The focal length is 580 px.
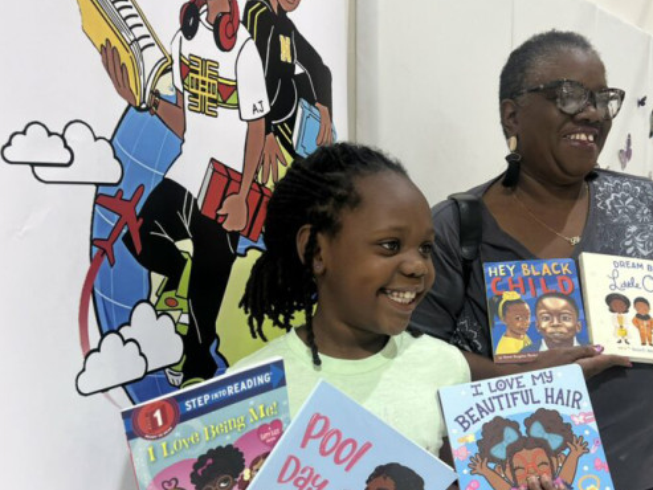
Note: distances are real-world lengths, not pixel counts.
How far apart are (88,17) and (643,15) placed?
300cm

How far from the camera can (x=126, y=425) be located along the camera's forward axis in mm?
765

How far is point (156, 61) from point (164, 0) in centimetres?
11

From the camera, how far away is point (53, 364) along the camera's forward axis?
87cm

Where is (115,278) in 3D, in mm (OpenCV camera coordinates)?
(-337, 54, 955)

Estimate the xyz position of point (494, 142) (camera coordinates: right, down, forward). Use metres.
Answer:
(0.59, -0.36, 2.00)

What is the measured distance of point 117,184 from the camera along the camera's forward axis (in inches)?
37.2

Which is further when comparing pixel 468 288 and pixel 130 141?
pixel 468 288

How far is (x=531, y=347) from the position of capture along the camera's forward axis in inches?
45.1

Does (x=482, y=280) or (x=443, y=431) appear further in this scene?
(x=482, y=280)

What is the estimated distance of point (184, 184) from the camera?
1055 mm

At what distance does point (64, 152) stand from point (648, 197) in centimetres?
121

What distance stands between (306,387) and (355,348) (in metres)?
0.11

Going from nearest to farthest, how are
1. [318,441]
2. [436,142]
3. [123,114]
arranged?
[318,441] < [123,114] < [436,142]

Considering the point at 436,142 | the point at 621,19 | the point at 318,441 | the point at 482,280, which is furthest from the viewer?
the point at 621,19

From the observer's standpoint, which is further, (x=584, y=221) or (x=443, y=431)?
(x=584, y=221)

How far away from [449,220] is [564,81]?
378mm

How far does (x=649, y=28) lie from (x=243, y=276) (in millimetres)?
2914

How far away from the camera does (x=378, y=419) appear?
31.9 inches

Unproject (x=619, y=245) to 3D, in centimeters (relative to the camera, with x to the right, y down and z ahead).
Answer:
(64, 0, 125)

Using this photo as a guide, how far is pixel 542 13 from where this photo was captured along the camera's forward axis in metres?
2.08

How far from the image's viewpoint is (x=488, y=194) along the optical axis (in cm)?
129

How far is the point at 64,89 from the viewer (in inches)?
33.9
